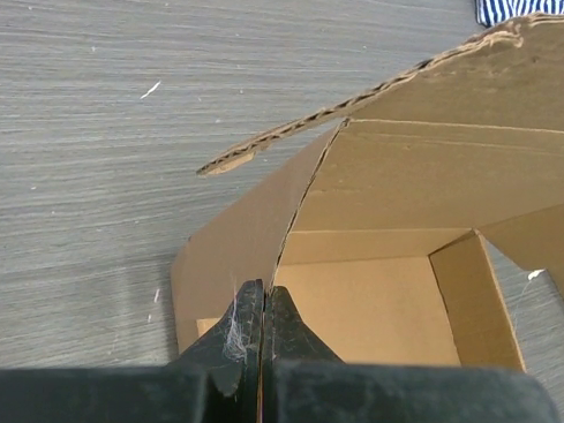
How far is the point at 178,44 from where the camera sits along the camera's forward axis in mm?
409

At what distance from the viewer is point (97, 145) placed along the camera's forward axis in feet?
1.130

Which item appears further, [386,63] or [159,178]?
[386,63]

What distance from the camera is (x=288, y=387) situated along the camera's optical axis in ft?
0.125

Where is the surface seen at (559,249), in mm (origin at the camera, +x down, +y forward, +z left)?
(28, 331, -202)

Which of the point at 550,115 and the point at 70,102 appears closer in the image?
the point at 550,115

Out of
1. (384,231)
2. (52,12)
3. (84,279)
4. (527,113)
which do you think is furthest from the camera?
(52,12)

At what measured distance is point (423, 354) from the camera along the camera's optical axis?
401mm

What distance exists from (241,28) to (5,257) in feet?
0.979

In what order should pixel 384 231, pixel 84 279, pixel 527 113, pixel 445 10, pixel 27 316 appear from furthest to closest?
pixel 445 10 > pixel 384 231 > pixel 84 279 > pixel 27 316 > pixel 527 113

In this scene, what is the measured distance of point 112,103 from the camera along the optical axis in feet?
1.188

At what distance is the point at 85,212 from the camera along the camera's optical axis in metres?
0.323

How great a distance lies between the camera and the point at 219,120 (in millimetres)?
400

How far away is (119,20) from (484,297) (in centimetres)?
39.5

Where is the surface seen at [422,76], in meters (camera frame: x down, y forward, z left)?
(-0.039, 0.135, -0.041)

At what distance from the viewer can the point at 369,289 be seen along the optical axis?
399mm

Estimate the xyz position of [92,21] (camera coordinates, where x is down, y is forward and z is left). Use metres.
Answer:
(-0.160, 0.379, 0.159)

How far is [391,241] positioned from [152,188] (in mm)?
197

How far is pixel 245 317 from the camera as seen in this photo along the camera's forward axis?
10.9 cm

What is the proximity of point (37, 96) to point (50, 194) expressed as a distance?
80 millimetres

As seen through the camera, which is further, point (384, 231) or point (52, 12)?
point (52, 12)

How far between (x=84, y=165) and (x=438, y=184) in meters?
0.250

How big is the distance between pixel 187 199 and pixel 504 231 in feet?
0.824
